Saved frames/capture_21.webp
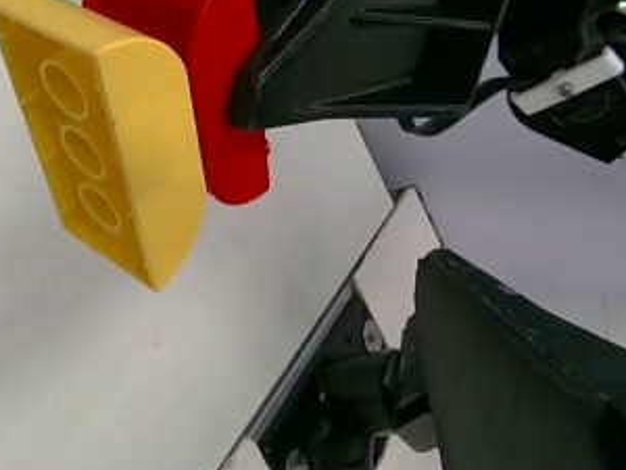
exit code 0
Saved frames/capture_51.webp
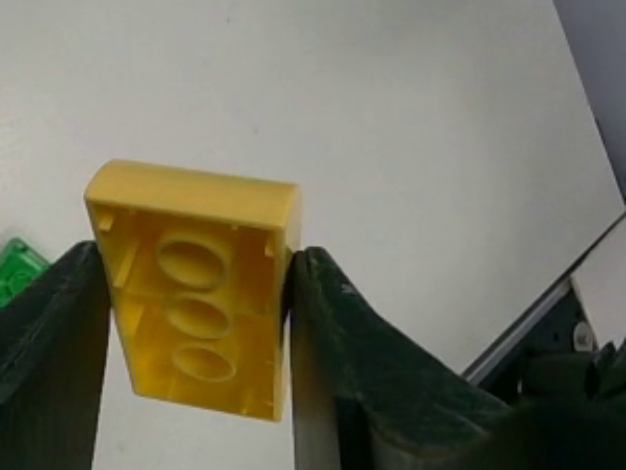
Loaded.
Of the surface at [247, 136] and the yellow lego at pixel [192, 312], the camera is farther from the surface at [247, 136].
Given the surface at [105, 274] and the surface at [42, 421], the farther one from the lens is the surface at [105, 274].
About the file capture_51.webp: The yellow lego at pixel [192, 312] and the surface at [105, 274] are 0.6 inches apart.
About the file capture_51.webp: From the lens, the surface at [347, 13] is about 21.9 inches away.
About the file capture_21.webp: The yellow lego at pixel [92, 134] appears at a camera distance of 5.7 inches.
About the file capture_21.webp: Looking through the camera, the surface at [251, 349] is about 23.1 inches away.
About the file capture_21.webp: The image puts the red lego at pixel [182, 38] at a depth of 5.8 inches.
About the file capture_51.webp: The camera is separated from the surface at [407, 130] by 23.1 inches.
